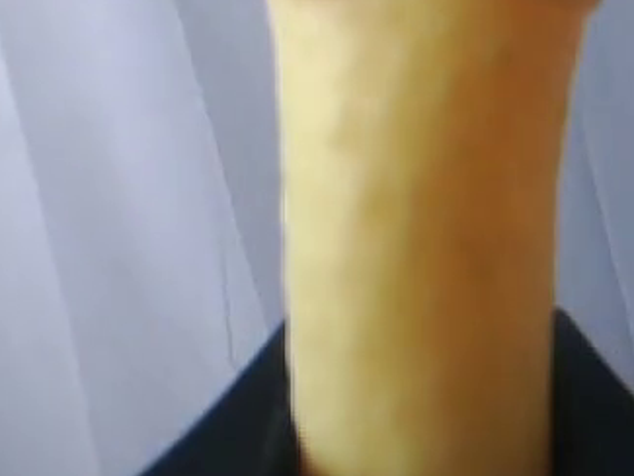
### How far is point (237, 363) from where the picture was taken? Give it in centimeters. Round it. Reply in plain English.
The distance from the camera to point (237, 363) is 67 cm.

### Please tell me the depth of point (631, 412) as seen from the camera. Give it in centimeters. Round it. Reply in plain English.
The distance between the lens and point (631, 412) is 9 cm.

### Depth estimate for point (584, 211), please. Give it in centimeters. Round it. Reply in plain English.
The z-distance from the camera to point (584, 211) is 67 cm.

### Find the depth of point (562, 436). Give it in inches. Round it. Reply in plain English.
Point (562, 436) appears at a camera distance of 4 in.

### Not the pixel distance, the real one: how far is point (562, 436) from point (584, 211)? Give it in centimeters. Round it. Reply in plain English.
The vector from point (562, 436) to point (584, 211) has a length of 60 cm.

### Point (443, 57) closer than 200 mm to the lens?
yes

